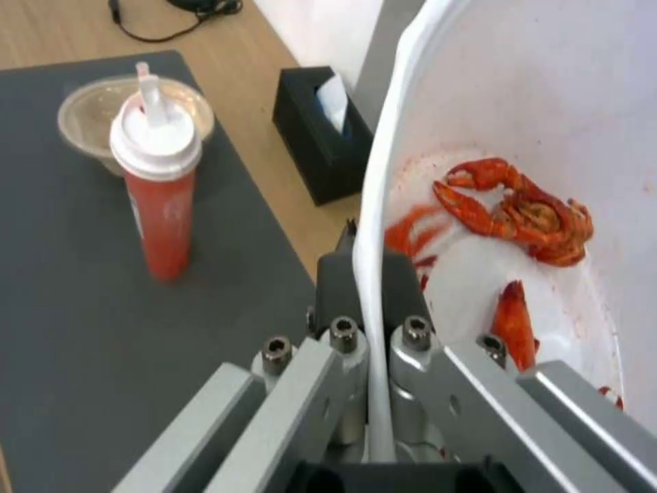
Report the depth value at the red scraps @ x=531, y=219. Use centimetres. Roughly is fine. 20 centimetres
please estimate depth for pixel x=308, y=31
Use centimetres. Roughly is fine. 81 centimetres
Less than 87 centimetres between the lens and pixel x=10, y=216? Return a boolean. true
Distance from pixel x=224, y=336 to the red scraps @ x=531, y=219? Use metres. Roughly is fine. 0.41 metres
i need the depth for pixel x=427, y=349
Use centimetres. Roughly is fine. 9 centimetres
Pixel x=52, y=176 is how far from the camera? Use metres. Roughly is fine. 0.50 metres
